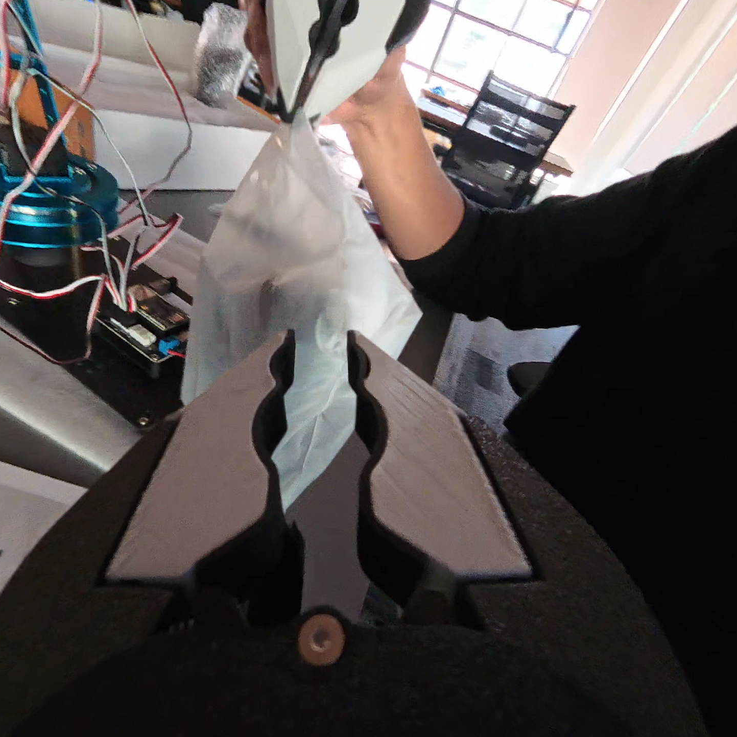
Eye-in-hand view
1. In this picture, how far from the camera is the spot at 500,153? Reply in plain English.
The picture puts the spot at 500,153 at a depth of 87.0 inches.
2. How far off is the spot at 552,537 from whoever took this picture? Reply in plain English.
The distance from the camera to the spot at 552,537 is 2.8 inches.
3. I'm wondering how far the spot at 362,276 is from the spot at 500,153. Reply in plain English.
The straight-line distance between the spot at 500,153 and the spot at 362,276 is 94.2 inches.
4. Looking at this photo, is the spot at 421,282 farther from the camera than the spot at 362,276? True or false?
True.
